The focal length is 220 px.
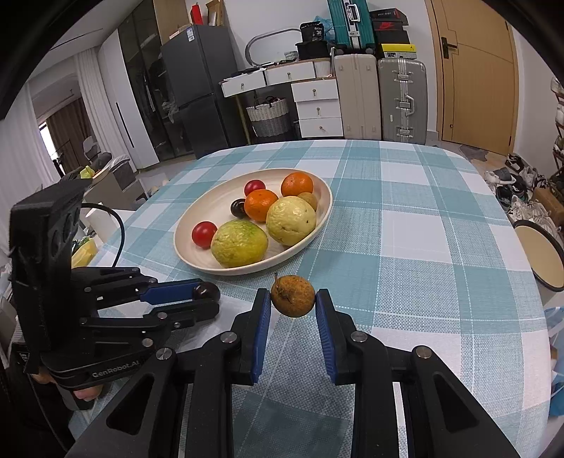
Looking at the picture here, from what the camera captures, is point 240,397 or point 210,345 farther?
point 240,397

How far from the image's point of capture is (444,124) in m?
1.519

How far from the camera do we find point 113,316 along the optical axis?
0.199m

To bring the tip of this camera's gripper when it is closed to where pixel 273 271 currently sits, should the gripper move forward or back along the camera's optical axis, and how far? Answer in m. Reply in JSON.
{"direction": "forward", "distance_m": 0.088}

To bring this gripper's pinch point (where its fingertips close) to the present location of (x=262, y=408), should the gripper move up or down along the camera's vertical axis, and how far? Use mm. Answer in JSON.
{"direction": "down", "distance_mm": 82}

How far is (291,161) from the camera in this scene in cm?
41.5

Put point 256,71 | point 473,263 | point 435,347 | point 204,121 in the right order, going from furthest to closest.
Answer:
1. point 204,121
2. point 256,71
3. point 473,263
4. point 435,347

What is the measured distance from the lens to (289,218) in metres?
0.197

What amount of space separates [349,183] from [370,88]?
1.467m

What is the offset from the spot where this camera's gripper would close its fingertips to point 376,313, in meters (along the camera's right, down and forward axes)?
(0.068, 0.021, 0.033)

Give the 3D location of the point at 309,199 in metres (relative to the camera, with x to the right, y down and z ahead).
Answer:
(0.020, -0.051, 0.246)

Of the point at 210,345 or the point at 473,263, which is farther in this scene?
the point at 473,263

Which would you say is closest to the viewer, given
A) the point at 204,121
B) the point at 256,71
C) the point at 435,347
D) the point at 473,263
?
the point at 435,347

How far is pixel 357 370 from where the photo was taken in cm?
6.4

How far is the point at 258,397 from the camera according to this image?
12.9cm

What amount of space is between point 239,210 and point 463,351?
0.953ft

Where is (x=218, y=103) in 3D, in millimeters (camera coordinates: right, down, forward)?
(-694, -1324, 1634)

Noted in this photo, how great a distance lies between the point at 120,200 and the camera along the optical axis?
103.3 cm

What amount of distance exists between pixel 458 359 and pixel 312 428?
121mm

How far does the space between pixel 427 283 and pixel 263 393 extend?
0.552 ft

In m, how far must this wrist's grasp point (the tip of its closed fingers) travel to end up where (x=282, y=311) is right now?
0.013

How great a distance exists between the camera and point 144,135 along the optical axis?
7.454ft

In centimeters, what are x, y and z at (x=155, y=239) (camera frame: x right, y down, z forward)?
(-22.7, -0.8, 30.7)

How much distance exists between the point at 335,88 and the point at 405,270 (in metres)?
1.661

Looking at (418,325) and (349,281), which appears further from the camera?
(349,281)

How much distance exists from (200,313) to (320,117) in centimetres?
178.7

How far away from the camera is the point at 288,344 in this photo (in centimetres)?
15.8
